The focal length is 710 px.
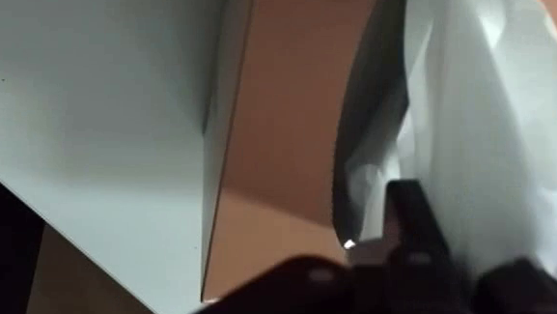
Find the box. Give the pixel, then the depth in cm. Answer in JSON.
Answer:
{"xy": [298, 130], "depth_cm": 24.6}

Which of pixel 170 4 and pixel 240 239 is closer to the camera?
pixel 240 239

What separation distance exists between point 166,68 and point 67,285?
1171mm

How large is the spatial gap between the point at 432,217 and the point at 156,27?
0.770 feet

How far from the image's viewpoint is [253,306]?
0.111m

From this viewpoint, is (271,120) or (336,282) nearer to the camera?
(336,282)

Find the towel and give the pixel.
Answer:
(478, 111)

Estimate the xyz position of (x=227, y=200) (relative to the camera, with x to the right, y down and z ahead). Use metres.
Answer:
(-0.019, 0.016, 0.264)

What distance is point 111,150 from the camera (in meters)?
0.394

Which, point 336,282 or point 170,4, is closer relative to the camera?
point 336,282

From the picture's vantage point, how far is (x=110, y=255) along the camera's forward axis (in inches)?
17.38

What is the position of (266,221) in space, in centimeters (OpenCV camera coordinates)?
(-0.4, 2.5, 27.2)

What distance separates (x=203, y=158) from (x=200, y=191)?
0.185ft

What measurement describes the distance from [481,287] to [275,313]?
37 millimetres

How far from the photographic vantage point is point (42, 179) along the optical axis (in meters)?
0.403

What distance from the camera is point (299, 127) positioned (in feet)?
0.805

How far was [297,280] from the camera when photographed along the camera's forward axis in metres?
0.118

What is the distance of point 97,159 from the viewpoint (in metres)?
0.397

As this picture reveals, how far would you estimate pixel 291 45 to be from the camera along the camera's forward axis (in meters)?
0.227
